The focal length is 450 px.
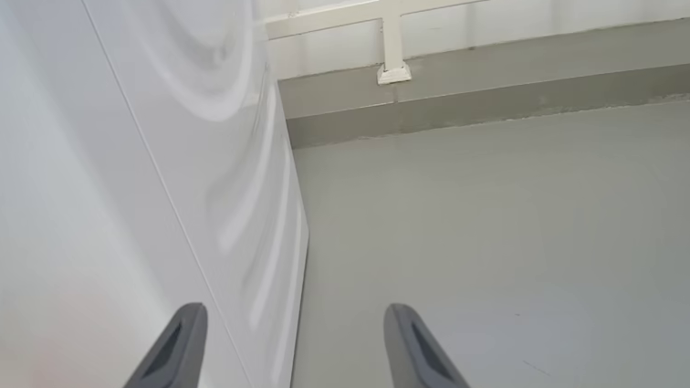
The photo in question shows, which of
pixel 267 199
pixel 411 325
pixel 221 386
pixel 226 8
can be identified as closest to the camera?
pixel 411 325

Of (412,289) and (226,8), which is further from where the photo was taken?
(412,289)

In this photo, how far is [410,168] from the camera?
2.810 ft

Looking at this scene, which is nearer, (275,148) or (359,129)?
(275,148)

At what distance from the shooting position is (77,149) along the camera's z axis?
17.7 cm

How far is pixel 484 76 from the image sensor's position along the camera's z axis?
93.6 centimetres

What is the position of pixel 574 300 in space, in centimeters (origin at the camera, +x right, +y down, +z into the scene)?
(27.3, 12.9, 56.4)

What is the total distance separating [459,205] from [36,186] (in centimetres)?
64.4

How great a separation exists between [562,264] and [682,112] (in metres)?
0.472

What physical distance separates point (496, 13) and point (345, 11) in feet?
1.068

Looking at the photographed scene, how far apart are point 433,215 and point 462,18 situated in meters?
0.487

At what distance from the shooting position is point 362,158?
2.989 ft

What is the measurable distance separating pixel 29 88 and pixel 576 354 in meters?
0.545

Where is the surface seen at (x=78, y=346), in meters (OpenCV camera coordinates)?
(-0.165, 0.094, 0.249)

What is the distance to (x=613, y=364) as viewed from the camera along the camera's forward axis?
0.484 m

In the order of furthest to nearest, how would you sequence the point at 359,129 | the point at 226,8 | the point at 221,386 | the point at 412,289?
1. the point at 359,129
2. the point at 412,289
3. the point at 226,8
4. the point at 221,386

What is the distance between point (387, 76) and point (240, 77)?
0.580m

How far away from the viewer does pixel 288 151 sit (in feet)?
1.923

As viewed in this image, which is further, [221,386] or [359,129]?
[359,129]

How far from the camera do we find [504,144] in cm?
87.5

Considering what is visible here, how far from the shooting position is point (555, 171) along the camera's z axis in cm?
79.0

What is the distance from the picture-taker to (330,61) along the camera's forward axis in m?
0.999

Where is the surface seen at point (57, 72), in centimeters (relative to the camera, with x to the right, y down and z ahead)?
(-11.4, -4.9, 16.7)
